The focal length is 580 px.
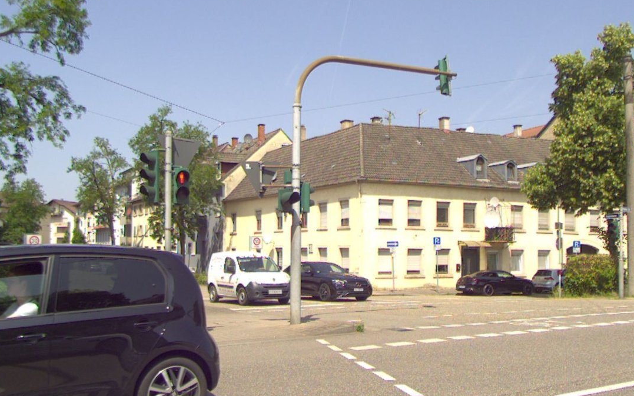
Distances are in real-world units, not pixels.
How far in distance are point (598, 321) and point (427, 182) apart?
79.7ft

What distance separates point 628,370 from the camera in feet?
23.9

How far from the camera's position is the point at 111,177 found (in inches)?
2813

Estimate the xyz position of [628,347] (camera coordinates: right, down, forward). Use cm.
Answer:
(478, 221, 904)

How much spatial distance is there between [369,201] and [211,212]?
2347 cm

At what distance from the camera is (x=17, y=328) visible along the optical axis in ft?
12.8

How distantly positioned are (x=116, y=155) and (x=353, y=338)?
224 ft

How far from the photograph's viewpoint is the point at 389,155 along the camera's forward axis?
37.9 metres

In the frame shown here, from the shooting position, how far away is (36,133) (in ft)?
75.6

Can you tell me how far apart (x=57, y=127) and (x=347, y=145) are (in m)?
20.9

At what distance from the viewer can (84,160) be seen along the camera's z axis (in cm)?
6624

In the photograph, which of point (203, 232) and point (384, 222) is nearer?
point (384, 222)

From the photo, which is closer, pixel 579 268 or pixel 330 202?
pixel 579 268

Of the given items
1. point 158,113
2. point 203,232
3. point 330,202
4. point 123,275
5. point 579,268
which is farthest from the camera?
point 203,232

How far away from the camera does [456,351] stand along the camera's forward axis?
8.50 meters

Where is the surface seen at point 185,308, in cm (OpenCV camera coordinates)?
(-107, 87, 464)

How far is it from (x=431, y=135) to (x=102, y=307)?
3995 centimetres

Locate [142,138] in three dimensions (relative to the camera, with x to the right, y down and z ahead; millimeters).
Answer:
(-14442, -4685, 47607)

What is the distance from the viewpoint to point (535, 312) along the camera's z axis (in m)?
14.3

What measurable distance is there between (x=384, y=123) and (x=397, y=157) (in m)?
5.30

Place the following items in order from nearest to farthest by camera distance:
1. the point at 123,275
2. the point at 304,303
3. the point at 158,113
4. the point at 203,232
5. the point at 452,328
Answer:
the point at 123,275, the point at 452,328, the point at 304,303, the point at 158,113, the point at 203,232

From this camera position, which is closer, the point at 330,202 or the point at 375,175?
the point at 375,175

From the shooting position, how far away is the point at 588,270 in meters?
26.4
